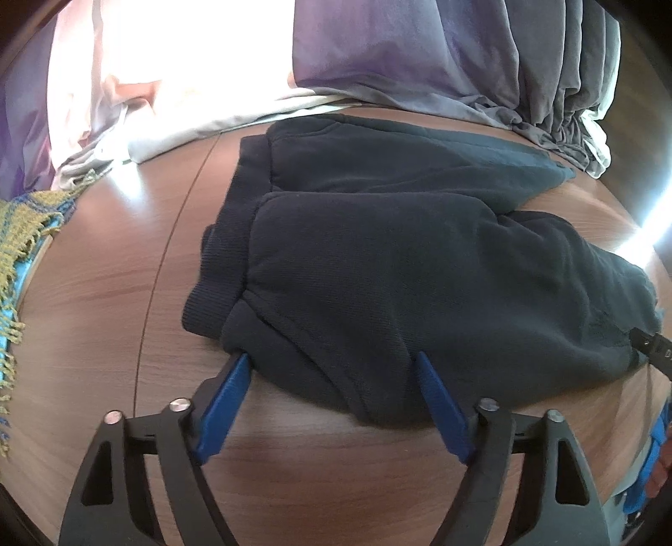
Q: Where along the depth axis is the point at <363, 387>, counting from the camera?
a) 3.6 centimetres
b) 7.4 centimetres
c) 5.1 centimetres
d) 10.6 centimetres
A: d
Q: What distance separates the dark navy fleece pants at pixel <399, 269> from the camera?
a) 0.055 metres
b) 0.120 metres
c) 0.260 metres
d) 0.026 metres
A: b
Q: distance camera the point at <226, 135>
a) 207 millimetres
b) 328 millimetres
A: b
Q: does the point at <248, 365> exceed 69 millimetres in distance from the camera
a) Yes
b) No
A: a
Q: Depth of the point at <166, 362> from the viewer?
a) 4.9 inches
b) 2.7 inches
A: a
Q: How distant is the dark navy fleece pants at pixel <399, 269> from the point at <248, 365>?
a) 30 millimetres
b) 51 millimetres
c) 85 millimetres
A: c
